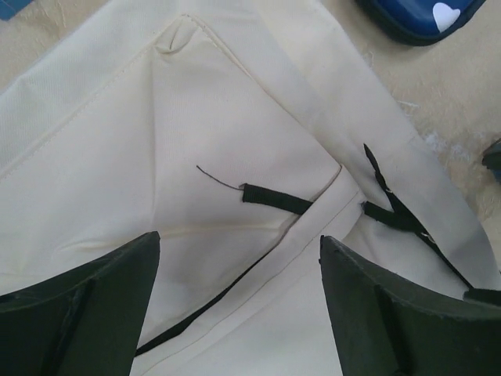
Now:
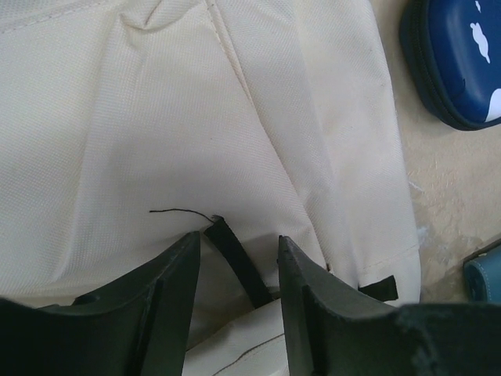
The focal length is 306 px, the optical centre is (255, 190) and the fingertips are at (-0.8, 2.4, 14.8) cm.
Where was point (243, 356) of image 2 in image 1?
[303, 247]
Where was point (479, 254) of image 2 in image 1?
[496, 143]
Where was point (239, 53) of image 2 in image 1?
[230, 48]
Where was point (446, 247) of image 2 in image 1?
[460, 147]
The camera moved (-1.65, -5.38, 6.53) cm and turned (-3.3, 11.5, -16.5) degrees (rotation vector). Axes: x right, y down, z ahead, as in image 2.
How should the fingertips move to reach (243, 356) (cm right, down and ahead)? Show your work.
Same point in image 1: (303, 247)
Lens distortion: small
Without the rotation = (303, 247) rotated by (3.3, -11.5, 16.5) degrees = (227, 231)
Shift in y = 231 − 356 = -125 px
Pixels from centre = 231 − 190 = 41 px
Depth = (focal length × move down − pixels from centre × move ahead) / shift = (306 × (-5.38) − 41 × 6.53) / (-125) = (-1646.28 − 267.73) / (-125) = -1914.01 / (-125) = 15.3 cm
Right of the camera = (x − centre x) × depth / focal length = (243 − 255) × 15.3 / 306 = -0.6 cm
Down from the camera = (y − centre y) × depth / focal length = (356 − 190) × 15.3 / 306 = 8.3 cm
From the fingertips = (right, down, depth) − fingertips = (-0.6, 8.3, 15.3) − (-0.8, 2.4, 14.8) = (0.2, 5.9, 0.5) cm
Would the fingertips close on that exact spot? no
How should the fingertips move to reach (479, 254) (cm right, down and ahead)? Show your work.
Same point in image 1: (496, 143)
Lens distortion: small
Without the rotation = (496, 143) rotated by (3.3, -11.5, 16.5) degrees = (415, 186)
Shift in y = 186 − 254 = -68 px
Pixels from centre = 186 − 190 = -4 px
Depth = (focal length × move down − pixels from centre × move ahead) / shift = (306 × (-5.38) − (-4) × 6.53) / (-68) = (-1646.28 − (-26.12)) / (-68) = -1620.16 / (-68) = 23.8 cm
Right of the camera ≈ 17.7 cm
Down from the camera ≈ 5.1 cm
From the fingertips = (right, down, depth) − fingertips = (17.7, 5.1, 23.8) − (-0.8, 2.4, 14.8) = (18.5, 2.7, 9.0) cm
Would the fingertips close on that exact spot? no
